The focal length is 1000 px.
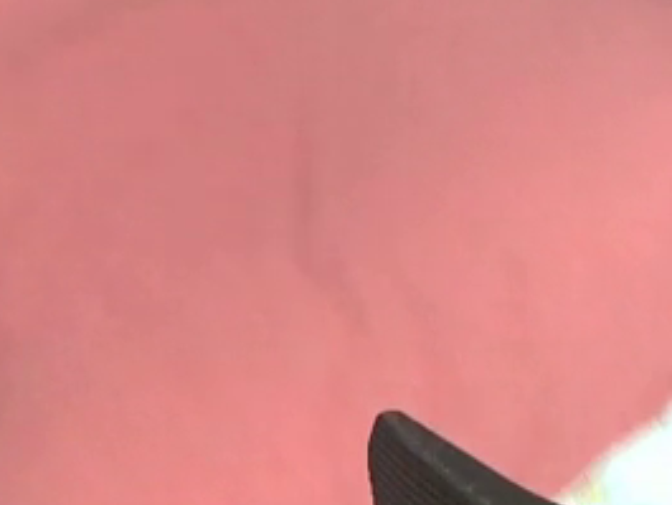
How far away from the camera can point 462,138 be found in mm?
375

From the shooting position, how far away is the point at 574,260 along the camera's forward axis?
0.413 meters

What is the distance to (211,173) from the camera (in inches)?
12.49

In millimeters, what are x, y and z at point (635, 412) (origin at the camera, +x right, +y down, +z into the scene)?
(123, 68, 443)

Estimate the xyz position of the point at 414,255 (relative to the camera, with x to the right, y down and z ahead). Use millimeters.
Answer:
(27, 1, 367)

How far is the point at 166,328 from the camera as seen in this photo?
313 mm

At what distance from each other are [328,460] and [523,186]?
12.7 cm

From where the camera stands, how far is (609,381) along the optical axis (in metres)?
0.432

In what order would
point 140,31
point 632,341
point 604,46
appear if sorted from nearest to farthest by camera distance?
point 140,31 < point 604,46 < point 632,341

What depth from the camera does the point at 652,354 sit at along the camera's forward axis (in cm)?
44.5

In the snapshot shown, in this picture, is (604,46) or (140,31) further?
(604,46)

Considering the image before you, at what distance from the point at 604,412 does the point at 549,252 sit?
77mm

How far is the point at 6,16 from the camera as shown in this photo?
0.274 metres

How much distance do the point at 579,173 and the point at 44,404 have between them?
0.228 m

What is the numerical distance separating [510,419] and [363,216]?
0.358 feet

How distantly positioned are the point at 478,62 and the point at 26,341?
0.626ft

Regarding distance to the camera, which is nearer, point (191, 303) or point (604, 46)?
point (191, 303)

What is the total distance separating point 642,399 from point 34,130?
0.286m

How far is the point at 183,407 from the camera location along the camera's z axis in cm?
31.9

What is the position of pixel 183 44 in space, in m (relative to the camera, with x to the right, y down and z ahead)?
(-0.047, -0.064, 0.307)

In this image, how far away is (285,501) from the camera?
345 mm

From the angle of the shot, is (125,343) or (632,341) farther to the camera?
(632,341)

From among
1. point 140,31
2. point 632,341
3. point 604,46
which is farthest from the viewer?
point 632,341
